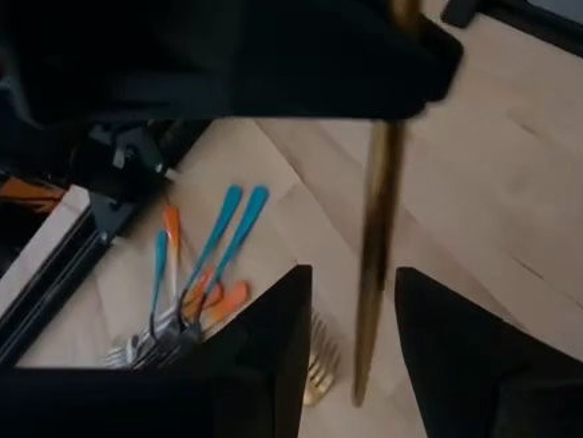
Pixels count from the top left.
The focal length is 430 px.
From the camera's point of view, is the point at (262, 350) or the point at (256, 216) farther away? the point at (256, 216)
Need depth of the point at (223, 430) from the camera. 0.037 metres
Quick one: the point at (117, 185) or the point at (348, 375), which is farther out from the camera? the point at (117, 185)
